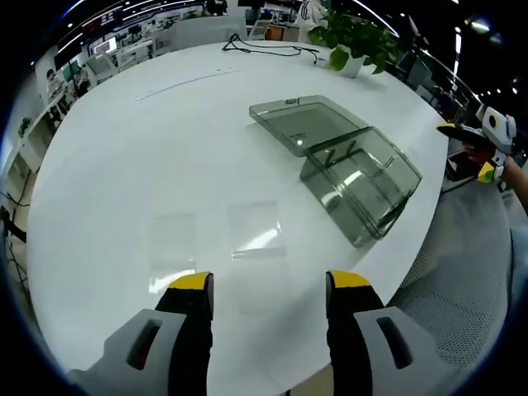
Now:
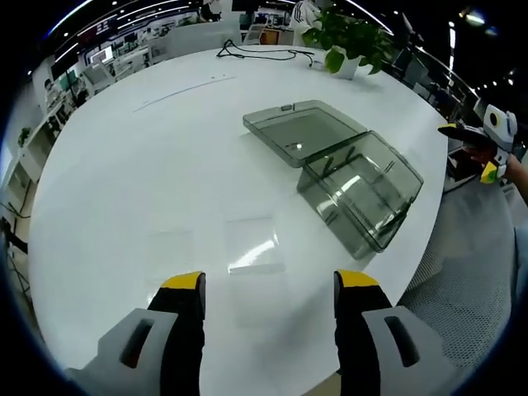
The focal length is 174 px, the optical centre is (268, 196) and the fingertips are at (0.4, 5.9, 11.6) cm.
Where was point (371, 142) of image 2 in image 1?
[372, 137]
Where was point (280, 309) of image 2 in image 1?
[281, 296]
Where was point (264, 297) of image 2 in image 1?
[265, 282]
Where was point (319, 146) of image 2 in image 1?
[322, 138]
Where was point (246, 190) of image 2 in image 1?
[250, 177]
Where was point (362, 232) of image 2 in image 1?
[364, 220]
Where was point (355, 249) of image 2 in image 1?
[355, 238]
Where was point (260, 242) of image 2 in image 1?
[263, 229]
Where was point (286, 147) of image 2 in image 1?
[291, 137]
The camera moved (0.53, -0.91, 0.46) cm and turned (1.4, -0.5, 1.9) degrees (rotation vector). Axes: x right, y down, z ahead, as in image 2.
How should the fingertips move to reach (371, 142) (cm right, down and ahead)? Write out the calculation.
Match in image 1: (372, 137)
Lens distortion: too large to triangulate
Depth by eye ≈ 22.7 cm
Right of the camera ≈ 16.1 cm
Down from the camera ≈ -8.5 cm
Offset = (right, down, depth) - fingertips = (16.1, -8.5, 22.7) - (0.4, 5.9, 11.6) = (15.7, -14.4, 11.1) cm
Between the fingers? no
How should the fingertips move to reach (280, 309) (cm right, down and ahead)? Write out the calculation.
Match in image 1: (281, 296)
Lens distortion: too large to triangulate
Depth by eye ≈ 13.1 cm
Right of the camera ≈ 1.1 cm
Down from the camera ≈ 10.0 cm
Offset = (right, down, depth) - fingertips = (1.1, 10.0, 13.1) - (0.4, 5.9, 11.6) = (0.7, 4.1, 1.5) cm
Between the fingers? no
